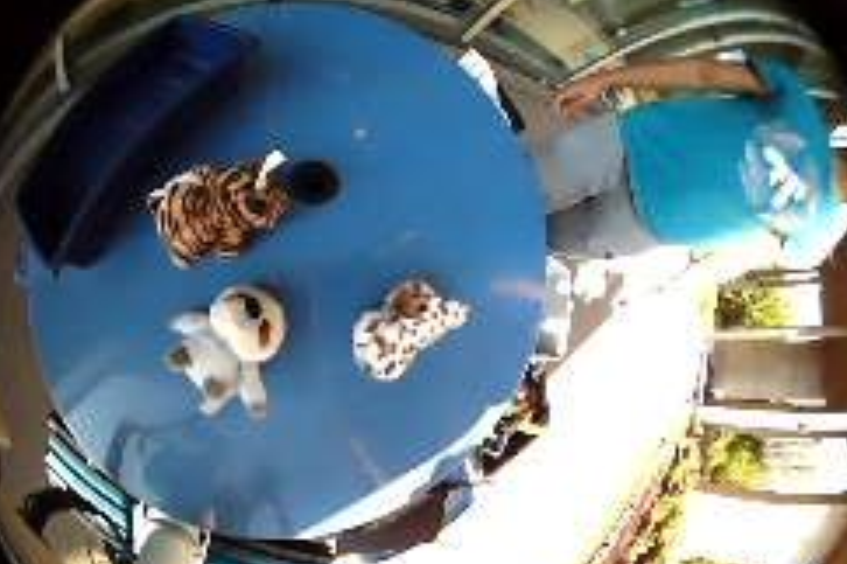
How long is the spotted white-and-brown toy in reality?
Options: 20.6 centimeters | 13.5 centimeters | 31.4 centimeters
-> 13.5 centimeters
Tell me the distance from the viewpoint to the spotted white-and-brown toy.
Options: 23.6 centimeters | 48.2 centimeters | 33.7 centimeters
-> 33.7 centimeters
Estimate how far from the lens the round blue table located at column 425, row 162 is.
Options: 43.7 centimeters | 137.3 centimeters | 77.5 centimeters | 243.3 centimeters
-> 43.7 centimeters
So how far away from us is the striped tiger in this picture?
Options: 22.4 centimeters | 14.4 centimeters
-> 22.4 centimeters
Set the gripper width for the spotted white-and-brown toy: how wide is it?
Options: 65.0 centimeters | 33.6 centimeters | 9.0 centimeters | 17.3 centimeters
-> 9.0 centimeters
